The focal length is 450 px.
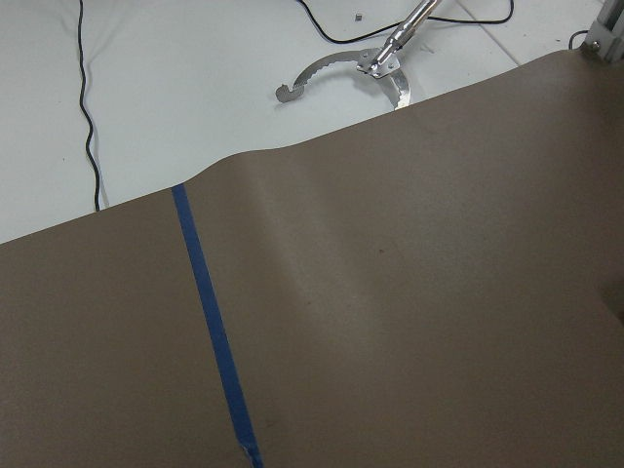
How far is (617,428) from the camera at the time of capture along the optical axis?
243 mm

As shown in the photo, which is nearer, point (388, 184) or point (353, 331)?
point (353, 331)

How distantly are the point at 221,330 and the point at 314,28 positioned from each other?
468mm

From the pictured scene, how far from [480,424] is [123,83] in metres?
0.561

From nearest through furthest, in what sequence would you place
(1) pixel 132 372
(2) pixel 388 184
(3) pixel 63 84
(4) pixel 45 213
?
(1) pixel 132 372
(2) pixel 388 184
(4) pixel 45 213
(3) pixel 63 84

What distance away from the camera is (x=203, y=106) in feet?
1.803

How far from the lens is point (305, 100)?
540 mm

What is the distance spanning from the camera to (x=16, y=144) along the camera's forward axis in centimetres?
54.1

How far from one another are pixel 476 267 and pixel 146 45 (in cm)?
54.2

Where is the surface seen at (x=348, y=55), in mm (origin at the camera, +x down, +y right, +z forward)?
(-220, 44, 549)

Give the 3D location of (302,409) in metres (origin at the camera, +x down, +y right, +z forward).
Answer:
(0.100, -0.006, 0.263)

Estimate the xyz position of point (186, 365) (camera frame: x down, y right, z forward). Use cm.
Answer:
(8.0, -7.8, 28.3)

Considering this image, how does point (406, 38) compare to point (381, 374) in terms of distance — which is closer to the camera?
point (381, 374)

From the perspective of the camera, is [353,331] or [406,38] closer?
[353,331]

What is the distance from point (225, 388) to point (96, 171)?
1.131ft

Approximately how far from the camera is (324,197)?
13.33 inches

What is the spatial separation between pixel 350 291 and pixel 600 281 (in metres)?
0.158

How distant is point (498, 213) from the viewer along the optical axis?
0.319 meters

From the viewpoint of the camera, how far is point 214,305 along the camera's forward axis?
0.990 ft

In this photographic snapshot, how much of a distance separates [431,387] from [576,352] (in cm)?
8.9

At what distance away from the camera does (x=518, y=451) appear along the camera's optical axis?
242 millimetres

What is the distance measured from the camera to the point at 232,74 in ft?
1.884

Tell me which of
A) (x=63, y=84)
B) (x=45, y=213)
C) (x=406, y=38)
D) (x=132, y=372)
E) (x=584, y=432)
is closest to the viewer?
(x=584, y=432)
